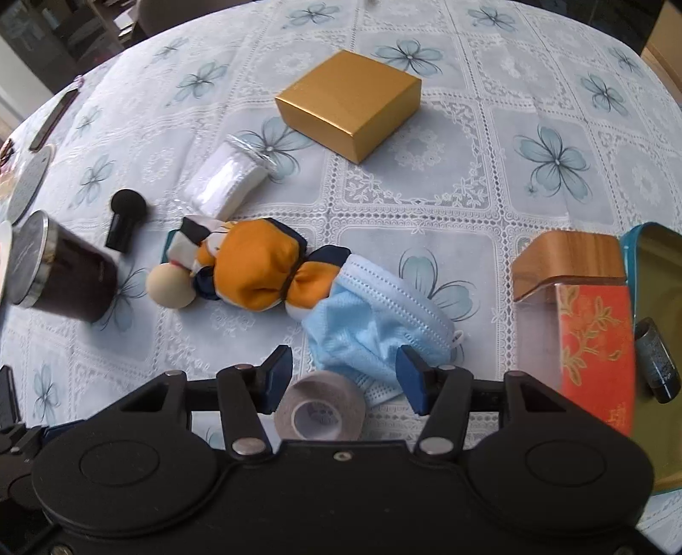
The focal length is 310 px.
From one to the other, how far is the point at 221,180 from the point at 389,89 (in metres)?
0.149

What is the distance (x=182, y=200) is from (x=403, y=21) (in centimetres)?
34.7

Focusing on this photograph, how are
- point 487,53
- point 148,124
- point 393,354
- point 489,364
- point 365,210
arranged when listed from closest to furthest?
point 393,354 → point 489,364 → point 365,210 → point 487,53 → point 148,124

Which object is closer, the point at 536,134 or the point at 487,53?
the point at 536,134

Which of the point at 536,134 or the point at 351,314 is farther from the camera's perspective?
the point at 536,134

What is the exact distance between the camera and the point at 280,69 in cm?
29.7

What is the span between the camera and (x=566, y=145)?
226 millimetres

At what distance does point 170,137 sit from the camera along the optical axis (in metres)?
0.290

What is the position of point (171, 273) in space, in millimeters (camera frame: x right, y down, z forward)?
(-120, -4, 199)

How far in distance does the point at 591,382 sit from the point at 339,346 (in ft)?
0.449

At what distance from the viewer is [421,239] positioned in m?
0.217

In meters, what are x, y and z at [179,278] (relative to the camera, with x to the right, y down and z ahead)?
(-0.114, 0.000, 0.201)

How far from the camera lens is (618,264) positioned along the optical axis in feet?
0.427

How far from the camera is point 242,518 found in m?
0.038

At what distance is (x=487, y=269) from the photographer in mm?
205

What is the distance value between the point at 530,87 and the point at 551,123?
54mm

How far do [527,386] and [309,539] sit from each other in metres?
0.073

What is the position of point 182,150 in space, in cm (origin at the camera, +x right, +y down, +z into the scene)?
(-16.6, -13.2, 27.9)

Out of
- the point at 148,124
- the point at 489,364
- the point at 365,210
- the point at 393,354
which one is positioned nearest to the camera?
the point at 393,354

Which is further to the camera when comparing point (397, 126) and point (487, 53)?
point (487, 53)

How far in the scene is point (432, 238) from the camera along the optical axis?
0.217 meters

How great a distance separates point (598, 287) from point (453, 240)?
4.26 inches

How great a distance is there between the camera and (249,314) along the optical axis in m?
0.219
